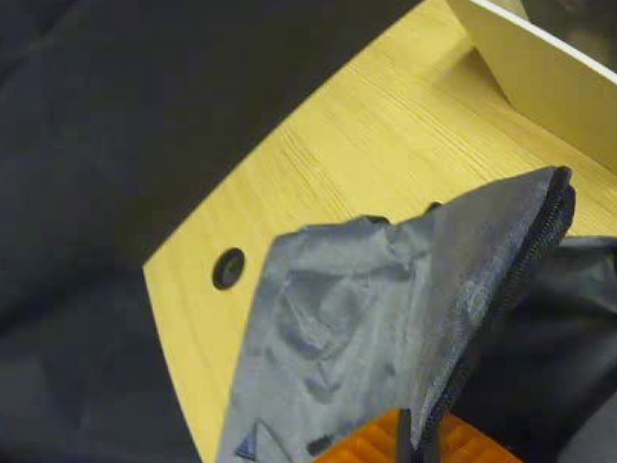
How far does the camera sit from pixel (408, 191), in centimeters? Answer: ~48.5 cm
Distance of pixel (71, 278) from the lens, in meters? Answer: ~0.674 m
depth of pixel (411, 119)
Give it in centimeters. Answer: ~52.3 cm
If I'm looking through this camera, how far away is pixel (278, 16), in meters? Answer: ~0.527 m
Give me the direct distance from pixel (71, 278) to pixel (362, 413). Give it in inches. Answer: ~20.0 in
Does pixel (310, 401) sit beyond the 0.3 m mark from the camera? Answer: yes
